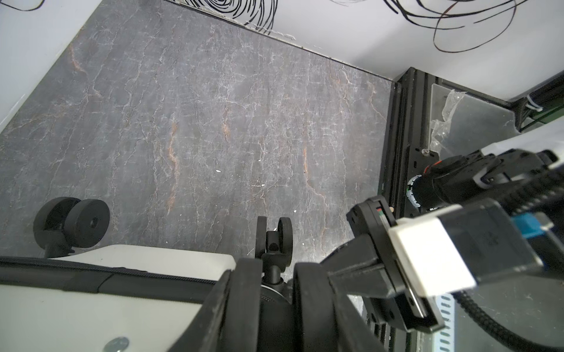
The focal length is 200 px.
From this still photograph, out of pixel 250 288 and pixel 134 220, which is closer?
pixel 250 288

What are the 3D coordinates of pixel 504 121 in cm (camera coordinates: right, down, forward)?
(57.7, -13.2, 50.5)

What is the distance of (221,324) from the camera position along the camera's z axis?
2.39 inches

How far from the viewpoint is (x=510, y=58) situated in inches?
17.25

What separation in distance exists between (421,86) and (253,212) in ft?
1.646

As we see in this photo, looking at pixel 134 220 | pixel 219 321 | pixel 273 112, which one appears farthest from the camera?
pixel 273 112

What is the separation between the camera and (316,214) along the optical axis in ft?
1.268

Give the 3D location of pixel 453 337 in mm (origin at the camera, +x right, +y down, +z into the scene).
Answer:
(315, 273, 356)

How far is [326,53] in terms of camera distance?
1.707ft

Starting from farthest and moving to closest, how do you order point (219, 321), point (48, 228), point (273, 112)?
point (273, 112) > point (48, 228) > point (219, 321)

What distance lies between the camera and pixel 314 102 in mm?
455

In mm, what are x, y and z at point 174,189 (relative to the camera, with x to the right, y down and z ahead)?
(-197, 22, 366)

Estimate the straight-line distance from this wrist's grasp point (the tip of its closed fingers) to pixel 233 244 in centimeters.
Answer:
27.9

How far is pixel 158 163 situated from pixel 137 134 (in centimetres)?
7.2

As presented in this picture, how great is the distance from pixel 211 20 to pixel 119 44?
20.9cm

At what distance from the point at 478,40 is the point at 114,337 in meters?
0.701

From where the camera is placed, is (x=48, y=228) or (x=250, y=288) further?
(x=48, y=228)

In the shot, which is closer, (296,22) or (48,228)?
(48,228)

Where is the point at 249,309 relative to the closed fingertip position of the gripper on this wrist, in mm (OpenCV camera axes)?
(-10, -11, -33)

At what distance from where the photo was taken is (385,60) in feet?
1.650

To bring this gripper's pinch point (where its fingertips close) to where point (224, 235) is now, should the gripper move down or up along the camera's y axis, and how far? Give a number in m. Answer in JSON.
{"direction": "down", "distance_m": 0.050}

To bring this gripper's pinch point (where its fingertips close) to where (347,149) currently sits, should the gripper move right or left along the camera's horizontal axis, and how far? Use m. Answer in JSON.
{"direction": "right", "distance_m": 0.147}

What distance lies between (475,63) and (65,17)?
2.877 feet

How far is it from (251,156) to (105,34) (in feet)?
1.366

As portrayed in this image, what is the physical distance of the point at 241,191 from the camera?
1.248 ft

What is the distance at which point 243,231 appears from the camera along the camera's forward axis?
1.186ft

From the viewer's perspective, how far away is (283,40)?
1.628 feet
